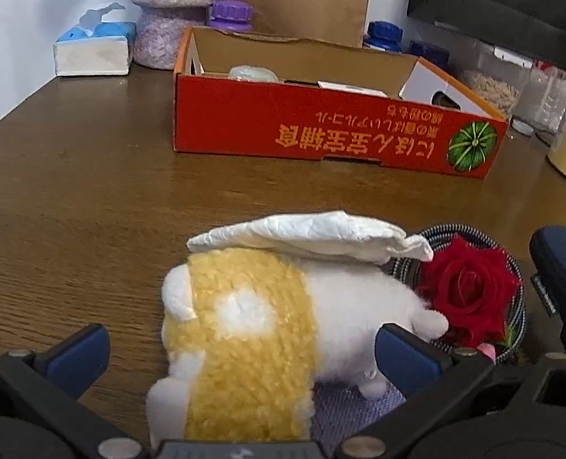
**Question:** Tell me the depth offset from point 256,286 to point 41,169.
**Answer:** I'd say 6 inches.

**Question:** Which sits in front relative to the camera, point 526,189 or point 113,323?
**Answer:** point 113,323

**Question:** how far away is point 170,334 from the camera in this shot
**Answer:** Roughly 6 inches from the viewpoint.

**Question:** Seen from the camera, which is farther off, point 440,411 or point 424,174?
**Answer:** Point 424,174, it's more distant.

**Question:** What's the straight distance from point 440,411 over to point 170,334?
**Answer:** The distance is about 4 inches.

